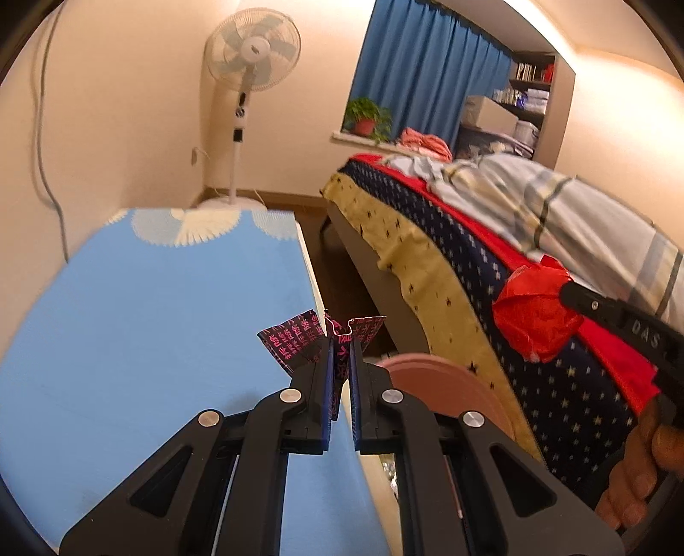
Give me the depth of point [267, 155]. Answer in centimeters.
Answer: The depth is 138.0 cm.
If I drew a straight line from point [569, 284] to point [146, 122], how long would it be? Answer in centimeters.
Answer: Just about 90.3 cm.
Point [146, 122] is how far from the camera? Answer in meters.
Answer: It's about 0.478 m away.
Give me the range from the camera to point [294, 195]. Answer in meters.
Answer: Around 1.572 m.
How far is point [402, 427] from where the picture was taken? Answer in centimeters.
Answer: It's roughly 6.4 cm from the lens.
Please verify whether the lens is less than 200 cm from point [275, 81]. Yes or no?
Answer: Yes.
